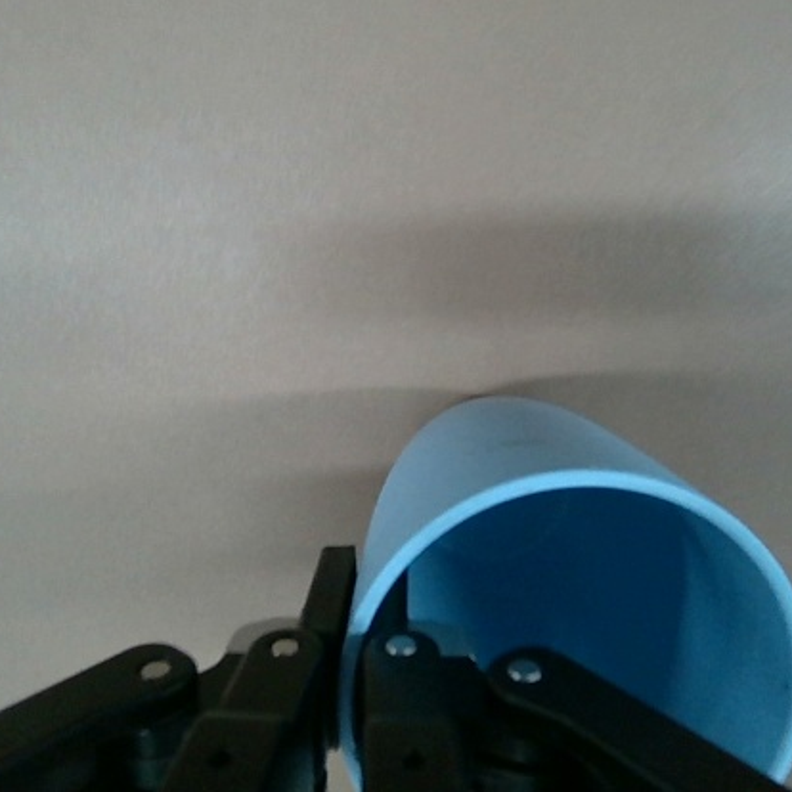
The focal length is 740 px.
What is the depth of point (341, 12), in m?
0.21
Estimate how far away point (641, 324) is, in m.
0.22
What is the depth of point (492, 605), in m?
0.21
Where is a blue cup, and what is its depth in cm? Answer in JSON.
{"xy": [536, 532], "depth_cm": 22.6}
